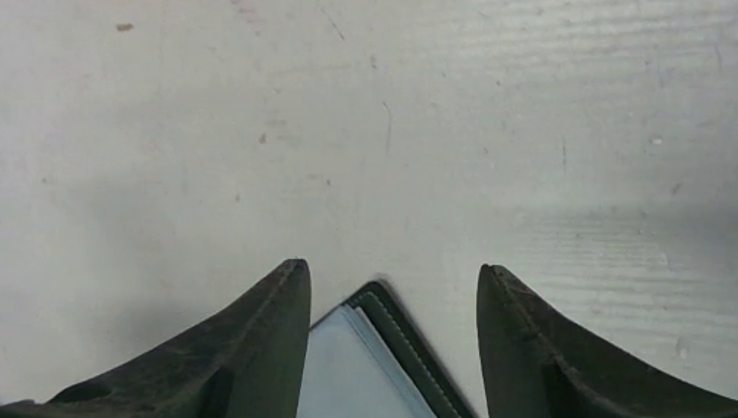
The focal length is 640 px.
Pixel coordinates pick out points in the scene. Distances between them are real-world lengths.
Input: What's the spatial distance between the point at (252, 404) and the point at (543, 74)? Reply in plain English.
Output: About 6.0 inches.
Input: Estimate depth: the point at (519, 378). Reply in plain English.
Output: About 3.7 inches from the camera.
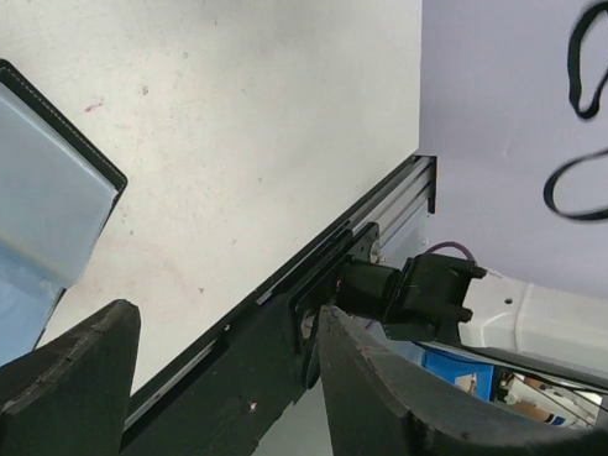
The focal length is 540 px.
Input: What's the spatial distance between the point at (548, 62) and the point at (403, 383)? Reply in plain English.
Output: About 27.8 inches.
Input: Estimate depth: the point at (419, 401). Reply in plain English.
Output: About 3.2 inches from the camera.
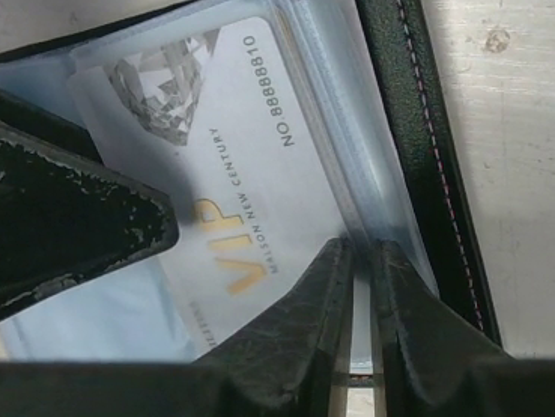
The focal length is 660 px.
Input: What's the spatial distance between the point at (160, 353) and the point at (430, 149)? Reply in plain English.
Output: About 3.9 inches.
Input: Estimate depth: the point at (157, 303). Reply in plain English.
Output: About 7.2 inches from the camera.
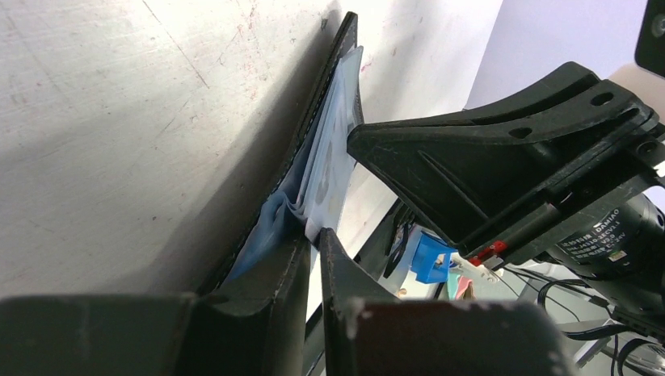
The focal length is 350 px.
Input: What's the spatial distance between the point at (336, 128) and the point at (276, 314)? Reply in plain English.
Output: About 3.3 inches.
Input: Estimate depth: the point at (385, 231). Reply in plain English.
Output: About 17.2 inches from the camera.
